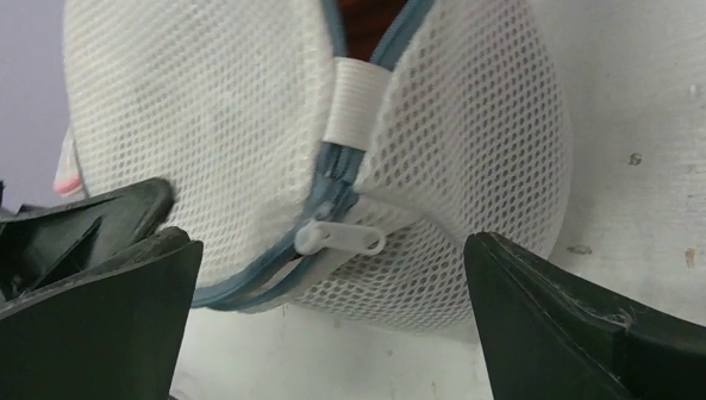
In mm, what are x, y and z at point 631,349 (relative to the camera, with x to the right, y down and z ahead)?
(37, 20, 69)

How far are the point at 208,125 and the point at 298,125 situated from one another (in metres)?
0.05

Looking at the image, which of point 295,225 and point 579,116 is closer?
point 295,225

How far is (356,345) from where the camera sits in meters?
0.34

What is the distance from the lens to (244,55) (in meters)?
0.17

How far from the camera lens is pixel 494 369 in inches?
5.00

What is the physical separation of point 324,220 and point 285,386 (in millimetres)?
278

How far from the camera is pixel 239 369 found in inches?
17.40

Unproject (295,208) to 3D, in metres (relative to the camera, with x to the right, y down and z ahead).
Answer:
(-0.017, 0.003, 0.155)

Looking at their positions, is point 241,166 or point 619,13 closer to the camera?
point 241,166

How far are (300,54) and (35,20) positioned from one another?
2.204ft

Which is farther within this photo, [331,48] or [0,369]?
[331,48]

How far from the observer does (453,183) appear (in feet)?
0.54

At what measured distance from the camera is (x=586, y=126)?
0.752 feet

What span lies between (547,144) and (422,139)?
0.190ft

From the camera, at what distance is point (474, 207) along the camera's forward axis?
0.568 ft

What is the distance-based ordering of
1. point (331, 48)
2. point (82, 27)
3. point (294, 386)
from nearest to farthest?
point (331, 48)
point (82, 27)
point (294, 386)

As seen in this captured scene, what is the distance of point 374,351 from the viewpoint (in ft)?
1.06

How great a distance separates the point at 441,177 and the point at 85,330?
0.11 meters

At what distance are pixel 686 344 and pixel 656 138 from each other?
16.9 centimetres

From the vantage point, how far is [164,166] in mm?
211

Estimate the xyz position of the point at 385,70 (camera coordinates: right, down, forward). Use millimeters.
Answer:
(9, -36, 142)

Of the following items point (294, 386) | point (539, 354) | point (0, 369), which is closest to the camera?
point (0, 369)
